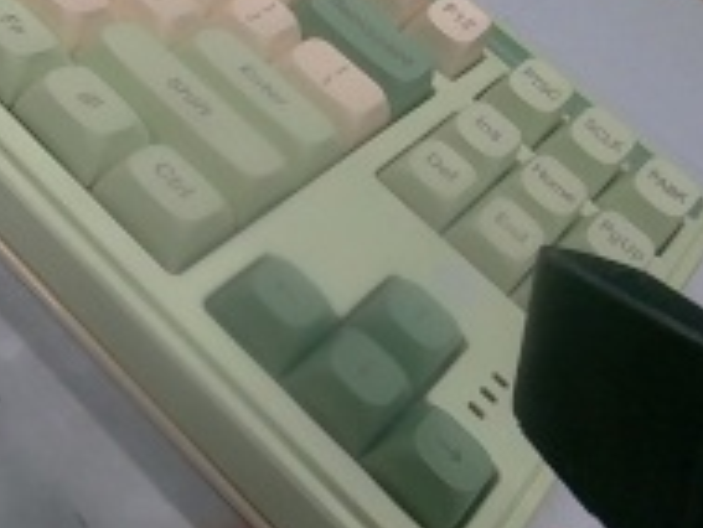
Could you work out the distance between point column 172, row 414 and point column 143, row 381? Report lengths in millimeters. It comes to 8 mm.
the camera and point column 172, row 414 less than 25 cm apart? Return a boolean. true
